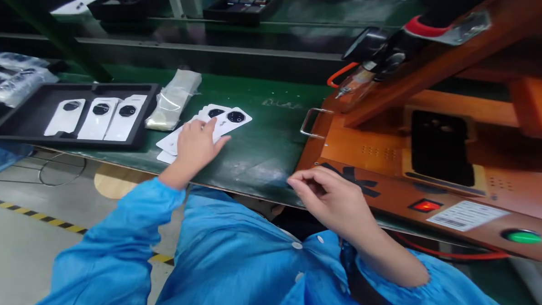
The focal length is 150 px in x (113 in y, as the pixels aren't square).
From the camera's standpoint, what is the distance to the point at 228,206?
17.51 inches

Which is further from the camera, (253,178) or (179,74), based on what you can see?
(179,74)

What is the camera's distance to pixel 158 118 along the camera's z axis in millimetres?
315

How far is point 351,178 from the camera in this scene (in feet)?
1.050

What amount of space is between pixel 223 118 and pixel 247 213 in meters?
0.374

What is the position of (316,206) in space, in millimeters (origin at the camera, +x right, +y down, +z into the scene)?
(55, 96, 228)

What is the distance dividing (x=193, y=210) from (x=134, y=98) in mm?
511

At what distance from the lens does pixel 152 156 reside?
30.2 centimetres

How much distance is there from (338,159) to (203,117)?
34.1cm

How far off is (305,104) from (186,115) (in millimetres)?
364

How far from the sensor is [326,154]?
30.9cm

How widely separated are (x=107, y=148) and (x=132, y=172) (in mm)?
327

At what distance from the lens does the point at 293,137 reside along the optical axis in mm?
442

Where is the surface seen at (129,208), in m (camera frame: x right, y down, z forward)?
(-0.227, 0.126, 0.182)

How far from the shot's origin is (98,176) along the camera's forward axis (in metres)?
0.453

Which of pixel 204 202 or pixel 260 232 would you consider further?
pixel 204 202

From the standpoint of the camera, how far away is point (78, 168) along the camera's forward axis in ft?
2.511

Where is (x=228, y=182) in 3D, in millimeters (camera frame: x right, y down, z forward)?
(-101, 97, 344)

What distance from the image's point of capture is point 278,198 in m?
0.359

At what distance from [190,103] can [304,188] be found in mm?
429
